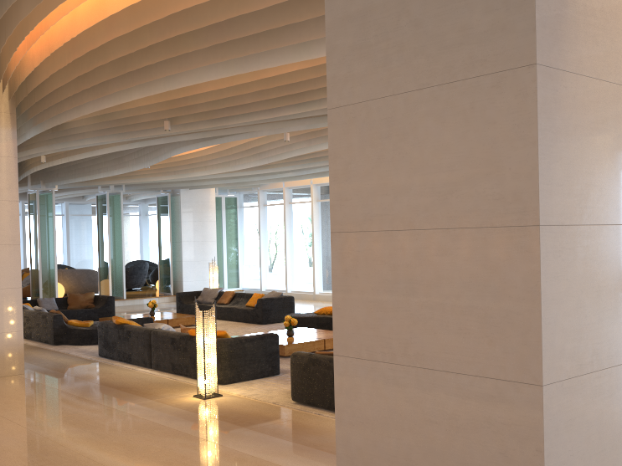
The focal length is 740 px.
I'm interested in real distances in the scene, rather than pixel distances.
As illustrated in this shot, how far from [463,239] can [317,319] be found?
37.8ft

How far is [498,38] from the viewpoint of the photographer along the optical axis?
2.96 meters

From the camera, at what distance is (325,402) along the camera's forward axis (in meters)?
7.83

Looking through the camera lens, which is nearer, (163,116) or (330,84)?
(330,84)

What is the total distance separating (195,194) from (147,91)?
15.4 meters

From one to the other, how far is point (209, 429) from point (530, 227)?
17.2 ft

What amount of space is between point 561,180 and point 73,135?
11042 mm

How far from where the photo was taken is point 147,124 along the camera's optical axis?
37.9 ft

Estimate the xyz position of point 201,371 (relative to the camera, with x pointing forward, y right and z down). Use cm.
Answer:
(886, -129, 163)

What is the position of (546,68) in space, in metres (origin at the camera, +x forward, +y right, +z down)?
(2.86, 0.92, -0.65)

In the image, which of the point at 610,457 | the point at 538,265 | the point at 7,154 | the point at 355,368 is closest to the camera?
the point at 538,265

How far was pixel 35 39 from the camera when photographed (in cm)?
815

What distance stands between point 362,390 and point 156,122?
855cm

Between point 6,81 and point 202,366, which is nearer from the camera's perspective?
point 202,366

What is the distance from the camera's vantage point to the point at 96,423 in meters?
7.79

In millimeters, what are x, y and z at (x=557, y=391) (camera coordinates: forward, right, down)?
(2877, 983, 630)

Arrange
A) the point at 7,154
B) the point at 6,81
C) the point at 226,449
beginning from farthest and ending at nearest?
the point at 7,154, the point at 6,81, the point at 226,449

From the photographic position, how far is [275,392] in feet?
29.3

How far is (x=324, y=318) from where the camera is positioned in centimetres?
1451

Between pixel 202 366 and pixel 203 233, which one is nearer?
pixel 202 366

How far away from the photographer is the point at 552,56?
289 cm

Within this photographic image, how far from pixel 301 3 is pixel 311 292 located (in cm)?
1687

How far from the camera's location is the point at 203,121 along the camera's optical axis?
36.2 feet
